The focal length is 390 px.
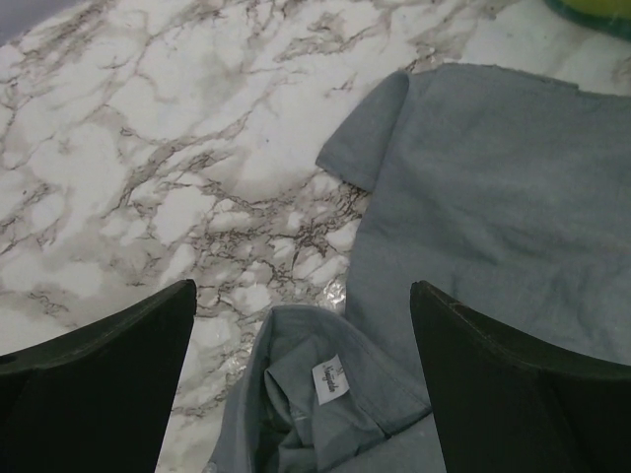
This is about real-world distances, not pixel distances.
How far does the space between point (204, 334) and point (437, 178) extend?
0.21 m

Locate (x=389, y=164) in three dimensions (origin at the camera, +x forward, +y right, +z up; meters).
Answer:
(0.275, 0.051, 0.055)

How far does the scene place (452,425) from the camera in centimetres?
10.5

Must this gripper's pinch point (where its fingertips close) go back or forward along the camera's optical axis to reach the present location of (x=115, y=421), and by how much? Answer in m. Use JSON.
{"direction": "back", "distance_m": 0.058}

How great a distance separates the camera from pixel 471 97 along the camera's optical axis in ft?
0.96

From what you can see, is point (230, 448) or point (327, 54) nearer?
point (230, 448)

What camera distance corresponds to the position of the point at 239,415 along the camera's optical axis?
9.75 inches

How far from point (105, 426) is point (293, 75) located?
312 millimetres

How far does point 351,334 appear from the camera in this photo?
244 mm

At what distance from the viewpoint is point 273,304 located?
0.994ft

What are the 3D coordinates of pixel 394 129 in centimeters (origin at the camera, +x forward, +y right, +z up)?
(27.3, 5.4, 7.9)

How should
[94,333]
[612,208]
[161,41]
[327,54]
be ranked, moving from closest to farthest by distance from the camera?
[94,333]
[612,208]
[327,54]
[161,41]

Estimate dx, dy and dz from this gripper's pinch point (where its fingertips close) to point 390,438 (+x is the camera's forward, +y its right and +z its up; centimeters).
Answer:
(6.5, 4.7, -9.1)

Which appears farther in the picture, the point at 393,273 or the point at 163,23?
the point at 163,23

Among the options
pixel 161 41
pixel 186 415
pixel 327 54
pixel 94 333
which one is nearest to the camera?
pixel 94 333

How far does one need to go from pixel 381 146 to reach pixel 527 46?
152 millimetres

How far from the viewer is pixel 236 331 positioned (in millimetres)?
303

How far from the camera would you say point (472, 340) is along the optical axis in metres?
0.09

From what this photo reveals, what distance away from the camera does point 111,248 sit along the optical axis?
327 millimetres

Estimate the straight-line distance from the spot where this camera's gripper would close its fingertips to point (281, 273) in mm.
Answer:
159

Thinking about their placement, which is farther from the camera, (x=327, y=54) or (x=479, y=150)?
(x=327, y=54)

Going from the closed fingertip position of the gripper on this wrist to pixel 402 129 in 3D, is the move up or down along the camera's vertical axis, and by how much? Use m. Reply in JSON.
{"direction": "up", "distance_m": 0.096}

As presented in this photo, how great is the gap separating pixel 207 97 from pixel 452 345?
315 mm

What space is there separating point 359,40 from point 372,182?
0.437ft

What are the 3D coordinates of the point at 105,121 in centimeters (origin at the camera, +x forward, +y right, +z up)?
(35.0, -19.5, 10.9)

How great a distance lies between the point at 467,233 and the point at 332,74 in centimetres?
17.7

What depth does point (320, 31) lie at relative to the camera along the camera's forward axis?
340 millimetres
